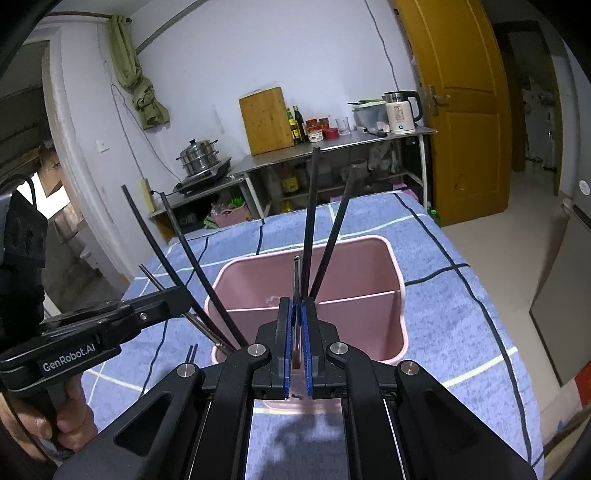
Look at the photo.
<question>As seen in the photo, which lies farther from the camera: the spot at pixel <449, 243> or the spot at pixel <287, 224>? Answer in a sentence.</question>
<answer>The spot at pixel <287, 224> lies farther out.</answer>
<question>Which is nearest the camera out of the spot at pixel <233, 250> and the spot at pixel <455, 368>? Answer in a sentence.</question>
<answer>I'd say the spot at pixel <455, 368>.</answer>
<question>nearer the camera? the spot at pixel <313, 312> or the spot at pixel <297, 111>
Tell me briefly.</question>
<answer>Looks like the spot at pixel <313, 312>.</answer>
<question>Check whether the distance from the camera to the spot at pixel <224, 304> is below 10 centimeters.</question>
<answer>No</answer>
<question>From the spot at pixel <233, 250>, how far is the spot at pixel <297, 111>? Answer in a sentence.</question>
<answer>They're about 122.7 centimeters apart.</answer>
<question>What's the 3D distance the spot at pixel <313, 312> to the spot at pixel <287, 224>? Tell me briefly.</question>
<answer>roughly 42.1 centimeters</answer>
